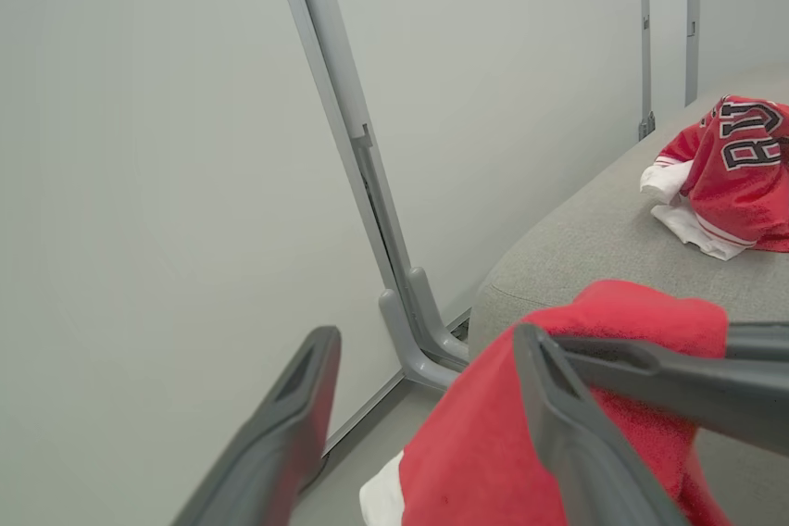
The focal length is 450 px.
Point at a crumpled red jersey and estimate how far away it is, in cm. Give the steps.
Pixel: (759, 174)
Edges: (716, 258), (788, 105)
Span in the image = √((788 - 716)² + (258 - 105)²) = 169 px
Actual span ≈ 13.3 cm
Depth = focal length · actual span / span in the image = 450 · 13.3 / 169 = 35.4 cm
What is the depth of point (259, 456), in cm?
7.2
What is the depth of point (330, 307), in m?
0.695
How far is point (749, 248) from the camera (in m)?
0.406
